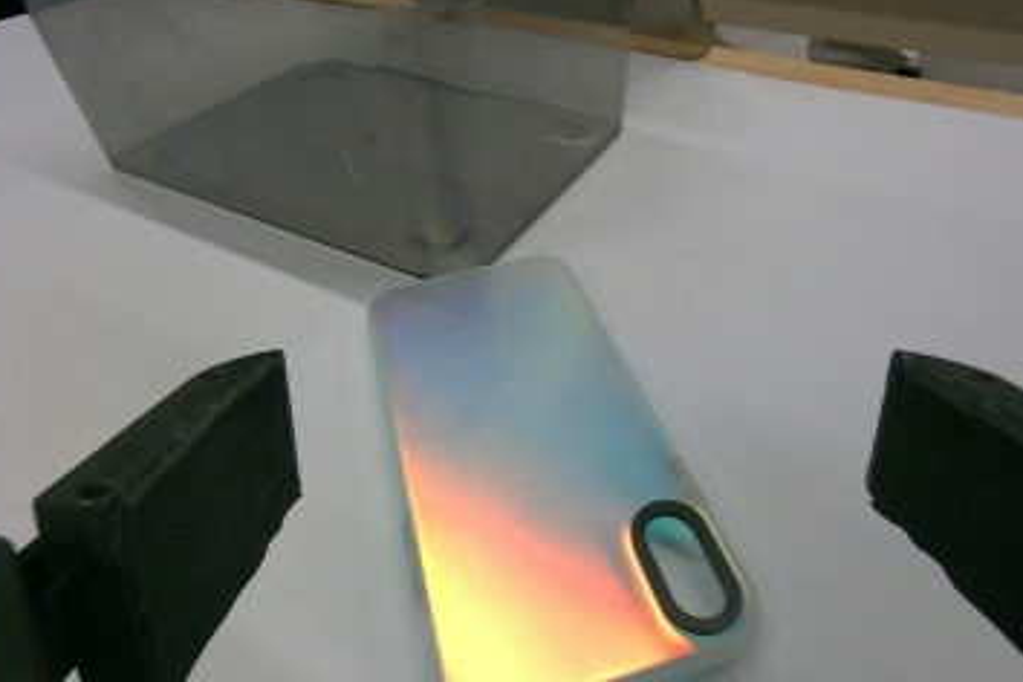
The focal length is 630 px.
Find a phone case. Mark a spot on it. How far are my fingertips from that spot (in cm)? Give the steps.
Where the fingertips would meet: pixel (574, 371), depth: about 11.2 cm
Phone case: pixel (582, 585), depth: about 15.2 cm
Ahead = object depth - fingertip depth = 15.2 - 11.2 = 4.0 cm
Right of the fingertips: about 0.5 cm
Down from the fingertips: about 5.4 cm
Distance = sqrt(ahead^2 + right^2 + down^2) = sqrt(4.0^2 + 0.5^2 + 5.4^2) = 6.7 cm
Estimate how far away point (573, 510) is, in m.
0.17
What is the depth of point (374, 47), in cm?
18.5
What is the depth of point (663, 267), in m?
0.24
